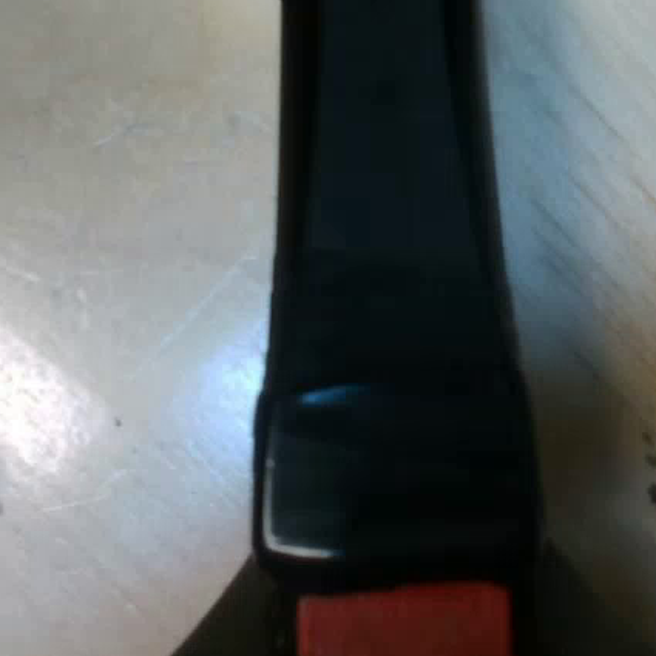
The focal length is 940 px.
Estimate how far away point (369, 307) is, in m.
0.089
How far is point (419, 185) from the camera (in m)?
0.093
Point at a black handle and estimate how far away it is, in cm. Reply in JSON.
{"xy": [386, 283], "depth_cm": 9.0}
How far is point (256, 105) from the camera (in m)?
0.140
